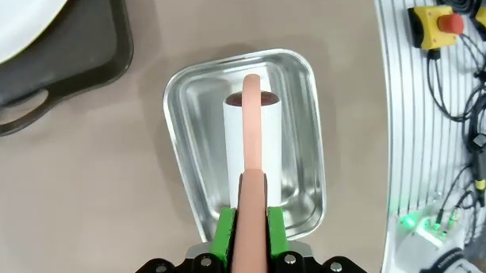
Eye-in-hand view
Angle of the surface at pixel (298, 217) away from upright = 7°
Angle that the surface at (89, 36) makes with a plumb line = 87°
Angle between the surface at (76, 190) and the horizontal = 0°
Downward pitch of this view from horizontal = 72°
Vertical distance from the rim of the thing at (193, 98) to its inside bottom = 57 millimeters
